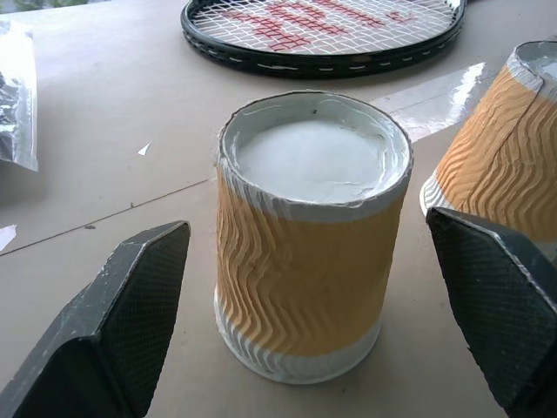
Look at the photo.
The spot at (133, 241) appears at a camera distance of 3.0 inches.
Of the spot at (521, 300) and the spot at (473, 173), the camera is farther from the spot at (473, 173).
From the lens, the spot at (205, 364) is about 4.9 inches away.
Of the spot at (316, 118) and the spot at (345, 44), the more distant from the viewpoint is the spot at (345, 44).
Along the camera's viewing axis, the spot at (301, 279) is 3.6 inches out.
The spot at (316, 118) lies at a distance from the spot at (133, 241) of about 2.6 inches.
